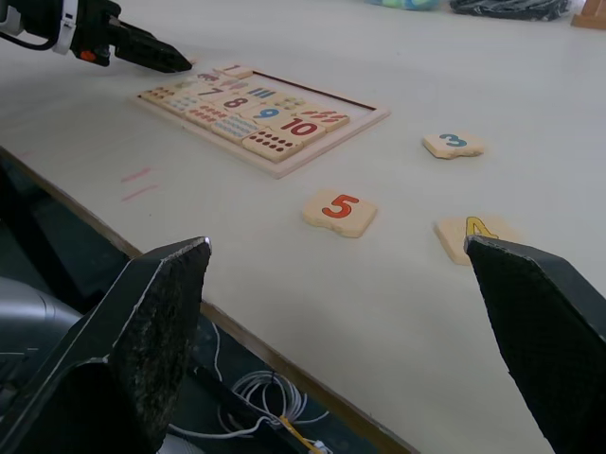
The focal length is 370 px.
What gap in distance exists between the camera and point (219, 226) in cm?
20.0

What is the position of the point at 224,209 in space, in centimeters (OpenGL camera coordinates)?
(-4.4, 0.9, -21.1)

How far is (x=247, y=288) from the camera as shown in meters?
0.17

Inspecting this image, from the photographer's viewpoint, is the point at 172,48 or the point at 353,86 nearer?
the point at 353,86

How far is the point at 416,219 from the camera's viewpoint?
200 millimetres

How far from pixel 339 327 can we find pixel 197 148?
0.576 ft

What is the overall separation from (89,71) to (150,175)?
0.26m

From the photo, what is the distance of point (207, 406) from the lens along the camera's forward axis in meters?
0.85

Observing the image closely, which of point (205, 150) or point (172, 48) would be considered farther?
point (172, 48)

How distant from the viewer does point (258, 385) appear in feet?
2.85

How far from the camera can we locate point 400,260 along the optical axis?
0.18 m

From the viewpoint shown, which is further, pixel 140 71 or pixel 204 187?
pixel 140 71

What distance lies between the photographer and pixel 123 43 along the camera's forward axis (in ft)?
1.18

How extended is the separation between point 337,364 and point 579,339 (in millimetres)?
90

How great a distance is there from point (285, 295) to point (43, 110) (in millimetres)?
306

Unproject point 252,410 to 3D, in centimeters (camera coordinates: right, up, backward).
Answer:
(-11.1, -41.1, -81.6)

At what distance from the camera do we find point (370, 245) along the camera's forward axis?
0.611 feet

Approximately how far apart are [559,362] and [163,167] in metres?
0.24

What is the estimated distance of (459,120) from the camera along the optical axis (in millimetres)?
290

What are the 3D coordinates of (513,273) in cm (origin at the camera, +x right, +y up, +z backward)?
(4.6, -1.1, -8.0)

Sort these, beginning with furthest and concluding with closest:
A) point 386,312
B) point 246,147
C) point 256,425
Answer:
point 256,425, point 246,147, point 386,312

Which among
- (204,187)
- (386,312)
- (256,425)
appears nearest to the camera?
(386,312)

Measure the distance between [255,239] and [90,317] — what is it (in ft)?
0.43
